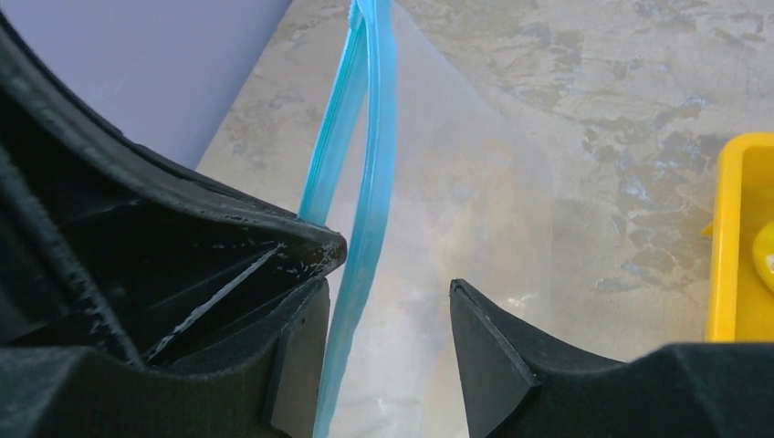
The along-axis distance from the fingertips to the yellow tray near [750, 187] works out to 15 centimeters.
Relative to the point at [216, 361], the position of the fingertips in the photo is higher.
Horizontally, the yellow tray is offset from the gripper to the right.
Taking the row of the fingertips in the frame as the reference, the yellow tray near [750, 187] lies above it.
